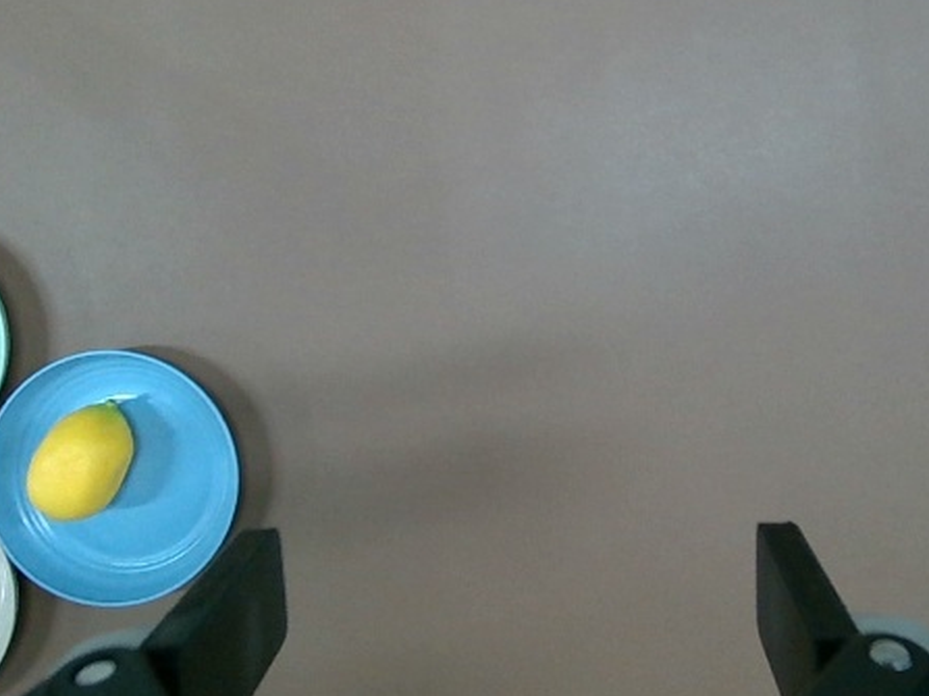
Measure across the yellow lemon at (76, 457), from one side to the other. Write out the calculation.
Actual span ~ 6.6 cm
Edge pixels: (46, 434), (119, 489)
Span in the image = sqrt((119 - 46)**2 + (489 - 434)**2) = 91 px
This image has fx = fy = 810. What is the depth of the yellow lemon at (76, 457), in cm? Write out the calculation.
Distance from the camera = focal length * actual span / span in the image = 810 * 6.6 / 91 = 58.7 cm
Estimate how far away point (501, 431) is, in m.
0.634
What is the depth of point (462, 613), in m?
0.637
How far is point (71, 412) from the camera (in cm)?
60.3
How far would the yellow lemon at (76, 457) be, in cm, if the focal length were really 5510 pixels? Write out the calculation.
Distance from the camera = focal length * actual span / span in the image = 5510 * 6.6 / 91 = 399.6 cm
